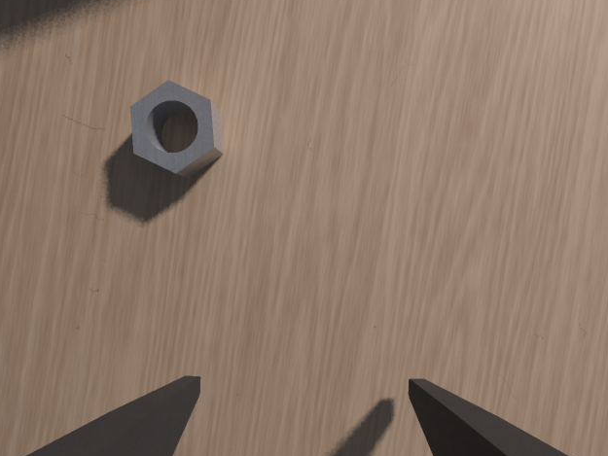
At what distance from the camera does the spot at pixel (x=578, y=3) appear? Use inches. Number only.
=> 5.7
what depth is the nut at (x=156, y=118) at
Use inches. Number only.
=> 5.6
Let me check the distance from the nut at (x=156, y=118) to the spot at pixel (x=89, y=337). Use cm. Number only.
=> 7.9
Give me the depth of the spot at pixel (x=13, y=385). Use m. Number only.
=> 0.152
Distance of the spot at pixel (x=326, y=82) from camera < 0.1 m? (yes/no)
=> No.
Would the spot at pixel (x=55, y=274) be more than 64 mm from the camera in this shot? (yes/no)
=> Yes.
